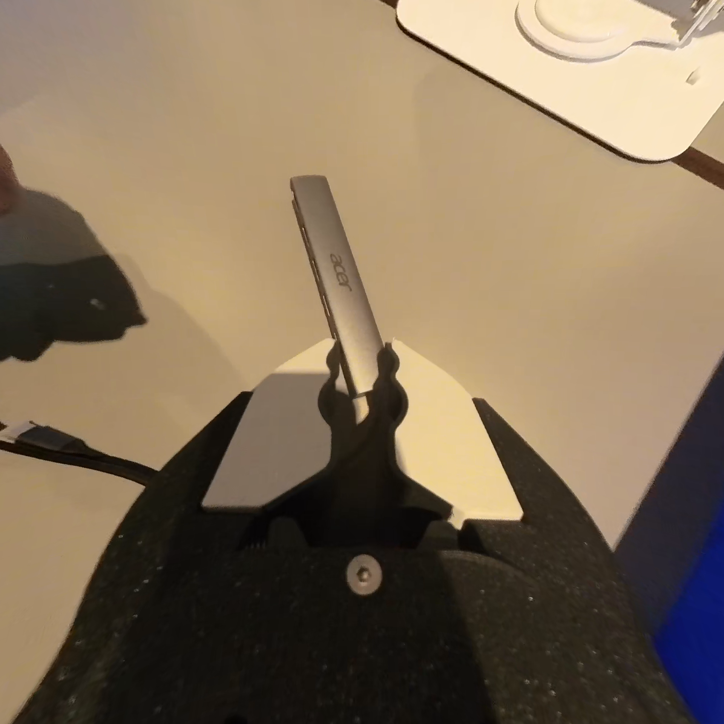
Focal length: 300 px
Estimate depth: the hub at <337, 270>. Reply in plain English.
The photo places the hub at <337, 270> at a depth of 0.157 metres.
please estimate depth for the beige table at <509, 254>
Reply in plain English.
The range from the camera to the beige table at <509, 254> is 0.174 metres.
how far the beige table at <509, 254> from the hub at <337, 270>
Reply in plain English.
The distance from the beige table at <509, 254> to the hub at <337, 270> is 0.100 metres.
Looking at this photo, what's the depth of the spot at <320, 180>? Reply in plain English.
The spot at <320, 180> has a depth from the camera of 0.172 metres.
How far does the spot at <437, 443> lie from the point of view of this shot? Reply in plain English.
The range from the camera to the spot at <437, 443> is 0.076 metres.
How far is the spot at <240, 334> located from the spot at <637, 324>? Reply in plain English.
The distance from the spot at <240, 334> to the spot at <637, 324> is 0.212 metres.
is the spot at <73, 114> nearer to camera compared to the spot at <637, 324>
(Y/N)
N
I'd like the distance from the camera to the spot at <10, 410>. Reply in plain English.
From where the picture was taken, the spot at <10, 410> is about 0.150 metres away.
